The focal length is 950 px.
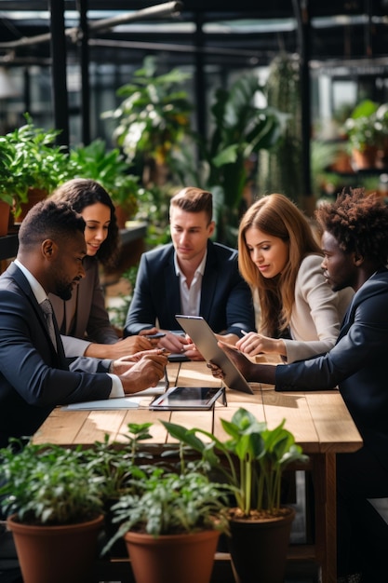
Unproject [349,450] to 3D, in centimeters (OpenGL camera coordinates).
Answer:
(40, -41, -247)

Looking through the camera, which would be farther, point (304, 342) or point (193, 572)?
point (304, 342)

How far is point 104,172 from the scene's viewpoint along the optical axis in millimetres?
5527

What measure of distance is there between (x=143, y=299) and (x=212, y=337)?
1501 mm

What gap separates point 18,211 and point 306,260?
121 centimetres

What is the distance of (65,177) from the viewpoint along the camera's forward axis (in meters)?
4.54

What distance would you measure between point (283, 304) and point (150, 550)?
194 cm

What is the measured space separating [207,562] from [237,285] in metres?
2.33

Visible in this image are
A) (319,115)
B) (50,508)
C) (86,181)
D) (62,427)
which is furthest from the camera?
(319,115)

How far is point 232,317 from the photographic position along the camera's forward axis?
435 centimetres

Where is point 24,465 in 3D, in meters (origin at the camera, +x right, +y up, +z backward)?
(-0.40, -0.41, -2.27)

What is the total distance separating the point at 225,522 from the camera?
223 cm

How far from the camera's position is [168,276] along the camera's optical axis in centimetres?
441

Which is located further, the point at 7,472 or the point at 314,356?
the point at 314,356

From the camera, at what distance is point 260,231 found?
389 cm

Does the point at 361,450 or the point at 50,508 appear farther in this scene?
the point at 361,450

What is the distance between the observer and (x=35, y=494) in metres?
2.19

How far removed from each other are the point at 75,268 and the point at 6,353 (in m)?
0.41

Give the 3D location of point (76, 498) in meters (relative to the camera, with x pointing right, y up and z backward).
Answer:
(-0.27, -0.48, -2.22)

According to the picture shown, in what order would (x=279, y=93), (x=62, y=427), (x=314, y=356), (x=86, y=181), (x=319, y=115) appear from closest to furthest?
(x=62, y=427) → (x=314, y=356) → (x=86, y=181) → (x=279, y=93) → (x=319, y=115)

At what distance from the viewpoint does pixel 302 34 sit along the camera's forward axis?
820cm

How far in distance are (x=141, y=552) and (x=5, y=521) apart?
0.58 m

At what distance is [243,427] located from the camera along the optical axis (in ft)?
7.77
